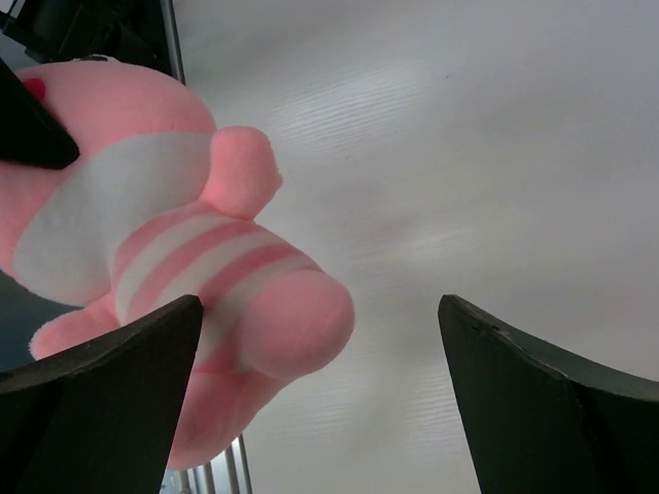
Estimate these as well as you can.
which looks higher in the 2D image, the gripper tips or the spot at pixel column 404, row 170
the spot at pixel column 404, row 170
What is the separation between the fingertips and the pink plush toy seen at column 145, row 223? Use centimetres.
8.0 cm
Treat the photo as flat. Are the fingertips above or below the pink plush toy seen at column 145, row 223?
below
